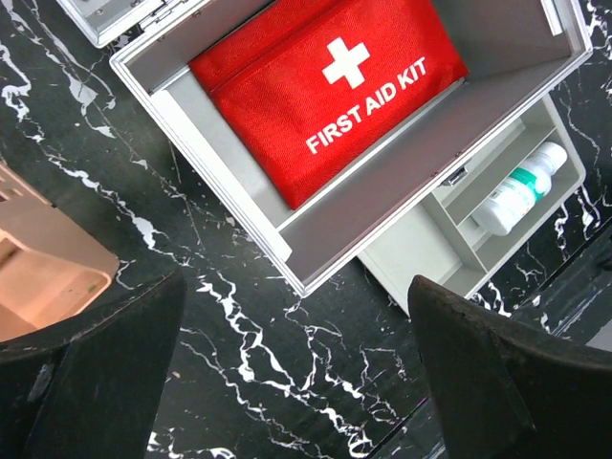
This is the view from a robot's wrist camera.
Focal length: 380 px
Question: From the tips of the fingers, how far is it to the grey divided tray @ x=434, y=243?
Answer: 27.3 cm

Question: What is the current distance between the fingertips and the translucent white bottle?
Answer: 30.0 cm

Question: How far apart are the fingertips and the red pouch?
Answer: 18.8 cm

